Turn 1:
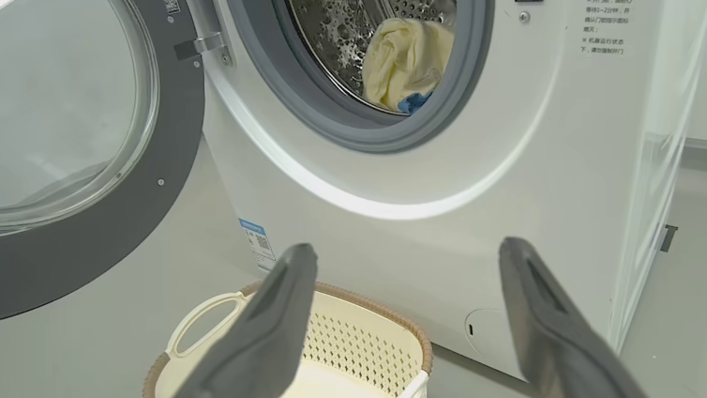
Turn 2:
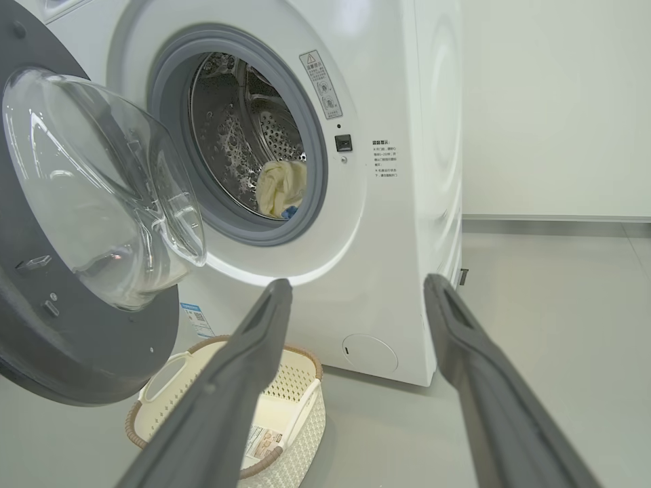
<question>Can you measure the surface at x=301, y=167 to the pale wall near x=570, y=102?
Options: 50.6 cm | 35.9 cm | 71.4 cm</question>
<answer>71.4 cm</answer>
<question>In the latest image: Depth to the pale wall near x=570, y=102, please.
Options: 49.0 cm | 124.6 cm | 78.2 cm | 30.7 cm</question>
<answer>78.2 cm</answer>
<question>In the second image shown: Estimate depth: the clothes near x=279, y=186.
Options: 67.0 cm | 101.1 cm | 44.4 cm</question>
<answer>67.0 cm</answer>
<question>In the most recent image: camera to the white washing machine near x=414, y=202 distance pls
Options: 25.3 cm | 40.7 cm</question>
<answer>40.7 cm</answer>
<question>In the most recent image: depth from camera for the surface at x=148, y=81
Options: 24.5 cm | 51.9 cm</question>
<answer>51.9 cm</answer>
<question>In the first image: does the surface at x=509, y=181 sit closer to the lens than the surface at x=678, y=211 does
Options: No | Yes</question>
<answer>Yes</answer>
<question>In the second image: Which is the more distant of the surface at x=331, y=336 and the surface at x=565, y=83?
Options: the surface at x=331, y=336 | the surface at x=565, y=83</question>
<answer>the surface at x=565, y=83</answer>
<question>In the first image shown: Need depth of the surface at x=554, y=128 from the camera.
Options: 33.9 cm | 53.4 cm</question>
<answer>33.9 cm</answer>
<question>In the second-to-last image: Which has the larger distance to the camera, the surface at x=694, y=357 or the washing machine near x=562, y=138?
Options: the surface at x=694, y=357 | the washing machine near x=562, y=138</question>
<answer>the surface at x=694, y=357</answer>
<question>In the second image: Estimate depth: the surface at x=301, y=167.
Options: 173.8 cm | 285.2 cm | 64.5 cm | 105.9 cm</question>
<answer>64.5 cm</answer>
